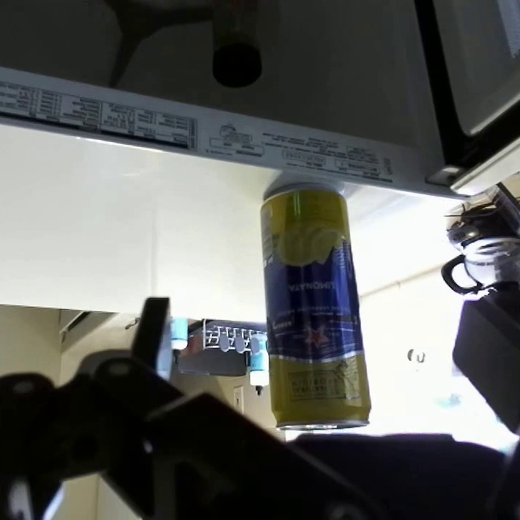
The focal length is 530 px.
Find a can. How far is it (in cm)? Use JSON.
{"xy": [320, 391], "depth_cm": 28.5}
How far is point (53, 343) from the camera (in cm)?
251.0
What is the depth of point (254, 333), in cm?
173.3
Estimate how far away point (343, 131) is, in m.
0.47
